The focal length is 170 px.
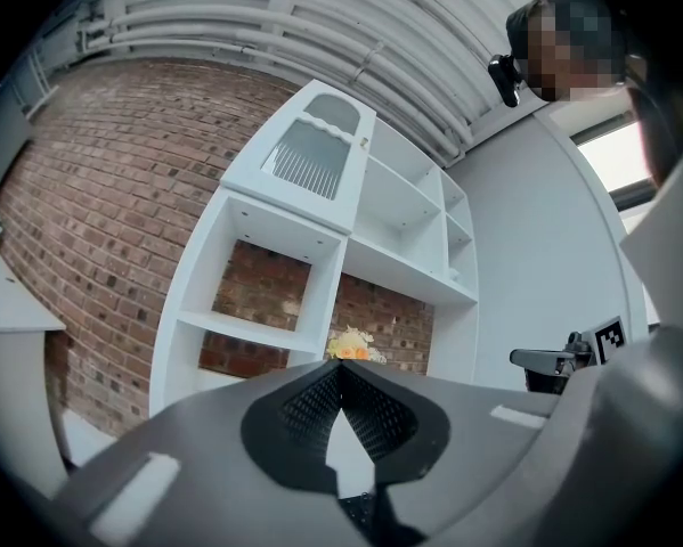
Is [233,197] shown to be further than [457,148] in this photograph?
No

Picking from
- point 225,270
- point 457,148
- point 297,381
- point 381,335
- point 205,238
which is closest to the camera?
point 297,381

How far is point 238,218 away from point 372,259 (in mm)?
370

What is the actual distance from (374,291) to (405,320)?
257 millimetres

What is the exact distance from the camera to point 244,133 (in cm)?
63.4

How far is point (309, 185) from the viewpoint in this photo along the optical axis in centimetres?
36.5

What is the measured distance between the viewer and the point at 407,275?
0.554 meters

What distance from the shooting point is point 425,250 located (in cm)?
67.1

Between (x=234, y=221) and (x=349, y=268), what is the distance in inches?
15.31

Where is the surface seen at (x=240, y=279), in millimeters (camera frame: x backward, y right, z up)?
(-530, -341, -20)

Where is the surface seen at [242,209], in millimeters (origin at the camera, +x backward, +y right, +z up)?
(-329, -213, 140)

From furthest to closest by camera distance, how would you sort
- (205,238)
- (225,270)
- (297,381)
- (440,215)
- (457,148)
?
(457,148) → (440,215) → (225,270) → (205,238) → (297,381)

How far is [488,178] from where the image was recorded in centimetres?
100.5

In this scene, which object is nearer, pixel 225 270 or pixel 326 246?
pixel 326 246

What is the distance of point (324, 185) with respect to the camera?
0.383m

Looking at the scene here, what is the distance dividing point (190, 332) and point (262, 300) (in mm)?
274

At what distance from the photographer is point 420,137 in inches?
43.77

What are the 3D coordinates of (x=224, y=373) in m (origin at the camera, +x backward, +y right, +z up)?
(-0.454, -0.388, -0.328)

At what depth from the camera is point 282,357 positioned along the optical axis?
0.560m

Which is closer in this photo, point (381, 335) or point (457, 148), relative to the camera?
point (381, 335)

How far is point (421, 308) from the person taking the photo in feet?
3.115

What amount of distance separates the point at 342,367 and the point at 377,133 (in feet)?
2.956

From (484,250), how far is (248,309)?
134.0 centimetres
